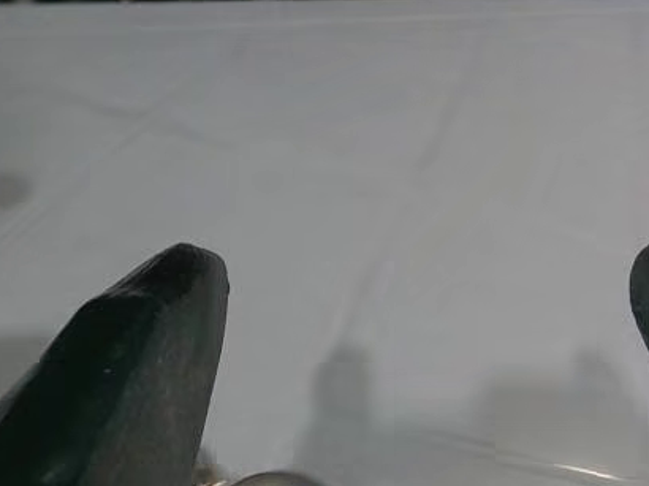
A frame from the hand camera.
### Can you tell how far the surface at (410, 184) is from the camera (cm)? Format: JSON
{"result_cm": 25.7}

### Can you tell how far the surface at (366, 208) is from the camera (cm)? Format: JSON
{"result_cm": 24.2}

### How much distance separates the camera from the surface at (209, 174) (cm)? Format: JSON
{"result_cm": 23.7}

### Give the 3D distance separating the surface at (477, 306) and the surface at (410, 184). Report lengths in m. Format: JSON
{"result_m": 0.063}

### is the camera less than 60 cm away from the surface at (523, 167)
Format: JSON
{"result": true}

